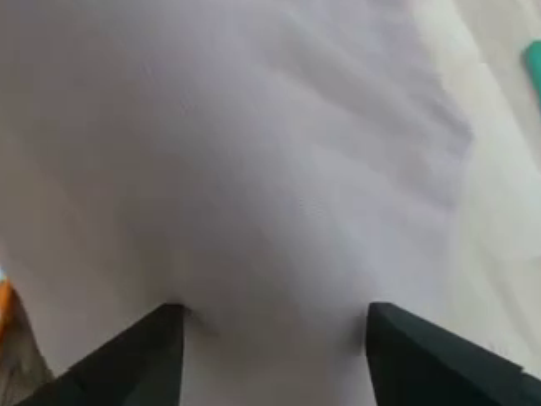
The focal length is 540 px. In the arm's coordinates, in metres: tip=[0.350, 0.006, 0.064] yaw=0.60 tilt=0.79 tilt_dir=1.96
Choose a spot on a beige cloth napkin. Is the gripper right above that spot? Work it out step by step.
Beige cloth napkin: pixel (247, 215)
Where the gripper would land: (271, 326)
Gap right in the picture: about -0.007 m
Gap up in the picture: about 0.020 m
Picture right, in the arm's axes = (cos(yaw), sin(yaw)) = (cos(0.60), sin(0.60)) = (0.825, 0.565)
Picture up, in the arm's axes = (-sin(yaw), cos(yaw)) = (-0.565, 0.825)
Move = gap right * picture right + gap up * picture up = -0.007 * (0.825, 0.565) + 0.020 * (-0.565, 0.825) = (-0.017, 0.013) m
New position = tip + move = (0.350, 0.006) + (-0.017, 0.013) = (0.333, 0.019) m
Length of the move = sqrt((-0.017)^2 + 0.013^2) = 0.021 m
Lined up (within 0.02 m)? 0.021 >= 0.02, so no
